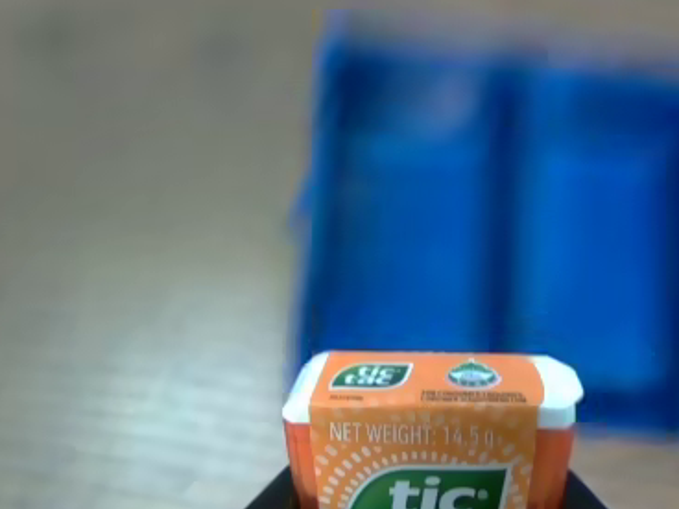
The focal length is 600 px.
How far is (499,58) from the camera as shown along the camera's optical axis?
32.8 cm

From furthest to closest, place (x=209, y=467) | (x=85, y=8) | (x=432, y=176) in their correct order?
(x=85, y=8), (x=432, y=176), (x=209, y=467)

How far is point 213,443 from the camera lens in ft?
0.973

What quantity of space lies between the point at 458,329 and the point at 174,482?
0.515ft

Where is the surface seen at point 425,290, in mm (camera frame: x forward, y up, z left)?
(304, -19, -45)

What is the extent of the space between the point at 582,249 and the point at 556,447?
265mm

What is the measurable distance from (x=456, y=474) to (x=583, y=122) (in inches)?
11.37

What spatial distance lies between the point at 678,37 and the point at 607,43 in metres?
0.043

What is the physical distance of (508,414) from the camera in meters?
0.064

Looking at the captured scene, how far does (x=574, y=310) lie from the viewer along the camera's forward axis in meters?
0.300

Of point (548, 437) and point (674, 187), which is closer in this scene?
point (548, 437)

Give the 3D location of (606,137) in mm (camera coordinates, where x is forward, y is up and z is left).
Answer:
(312, 64, -145)

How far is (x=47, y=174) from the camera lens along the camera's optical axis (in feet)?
1.055

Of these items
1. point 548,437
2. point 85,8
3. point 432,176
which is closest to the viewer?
point 548,437

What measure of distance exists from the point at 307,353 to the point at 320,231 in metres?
0.062

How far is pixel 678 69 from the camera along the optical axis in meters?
0.327

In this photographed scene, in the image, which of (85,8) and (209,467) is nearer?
(209,467)

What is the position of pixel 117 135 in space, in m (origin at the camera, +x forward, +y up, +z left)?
(0.325, 0.060, 0.112)

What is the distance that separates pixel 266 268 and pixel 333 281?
34 millimetres

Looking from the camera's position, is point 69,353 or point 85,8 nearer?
point 69,353

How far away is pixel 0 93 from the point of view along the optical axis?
32.9 cm

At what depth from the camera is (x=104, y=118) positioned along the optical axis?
1.070 feet

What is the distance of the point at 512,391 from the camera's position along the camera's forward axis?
2.60 inches
